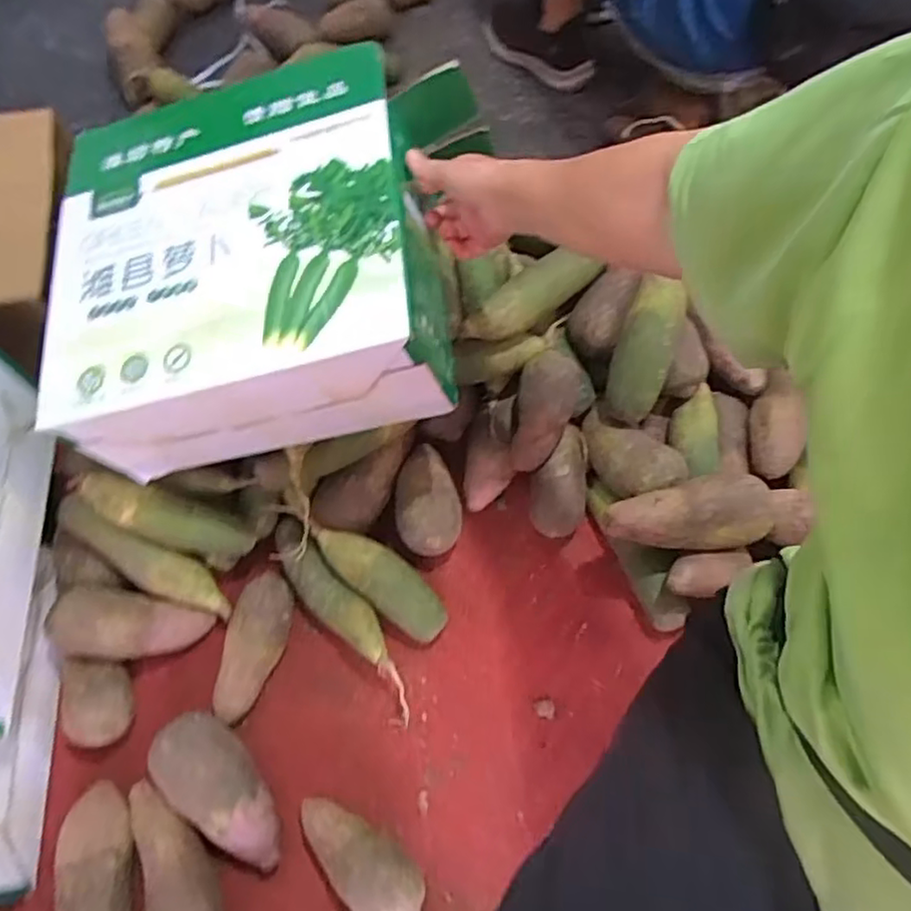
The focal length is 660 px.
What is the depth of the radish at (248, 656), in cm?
71.6
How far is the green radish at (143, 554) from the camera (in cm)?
72.1
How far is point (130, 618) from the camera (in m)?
0.683
